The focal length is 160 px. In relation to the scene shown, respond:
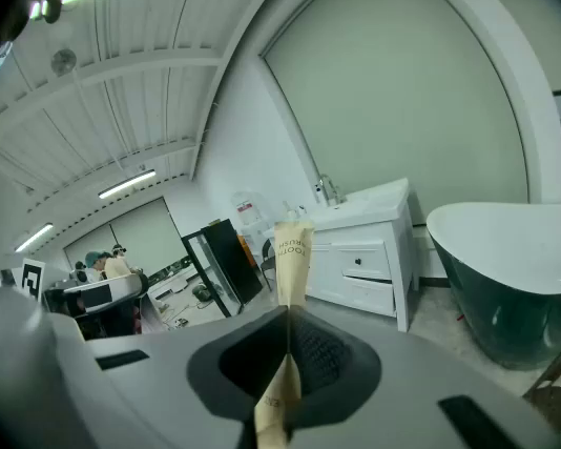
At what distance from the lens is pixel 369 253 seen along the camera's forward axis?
685mm

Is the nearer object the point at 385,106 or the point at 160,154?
the point at 385,106

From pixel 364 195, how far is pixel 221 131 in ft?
7.505

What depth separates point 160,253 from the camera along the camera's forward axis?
385.4 centimetres

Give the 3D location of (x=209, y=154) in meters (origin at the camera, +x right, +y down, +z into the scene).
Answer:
(-1.414, -1.386, 2.894)

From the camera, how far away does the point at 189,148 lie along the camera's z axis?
9.392 feet

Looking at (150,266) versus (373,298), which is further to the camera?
(150,266)

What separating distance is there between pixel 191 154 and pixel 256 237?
2.895 metres

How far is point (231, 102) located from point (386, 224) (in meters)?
2.227

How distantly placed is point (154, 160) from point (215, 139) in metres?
1.346

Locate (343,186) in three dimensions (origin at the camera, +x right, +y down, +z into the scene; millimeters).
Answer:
(550, -339, 1320)

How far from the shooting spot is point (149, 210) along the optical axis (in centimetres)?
381.5

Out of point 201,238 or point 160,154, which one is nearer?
point 201,238

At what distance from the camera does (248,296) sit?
1883 mm

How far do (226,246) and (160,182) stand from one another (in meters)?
3.800

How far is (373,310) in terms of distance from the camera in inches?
30.93

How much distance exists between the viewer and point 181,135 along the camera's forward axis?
8.471 ft

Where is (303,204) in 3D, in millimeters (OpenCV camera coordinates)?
(224, -200, 1565)

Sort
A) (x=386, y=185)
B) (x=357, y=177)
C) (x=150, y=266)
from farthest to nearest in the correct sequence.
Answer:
1. (x=150, y=266)
2. (x=357, y=177)
3. (x=386, y=185)

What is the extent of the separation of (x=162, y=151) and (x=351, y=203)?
3347 millimetres

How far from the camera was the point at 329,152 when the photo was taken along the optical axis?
1.283 metres

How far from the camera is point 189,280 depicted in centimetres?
390.3

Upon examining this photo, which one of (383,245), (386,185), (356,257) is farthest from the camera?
(386,185)
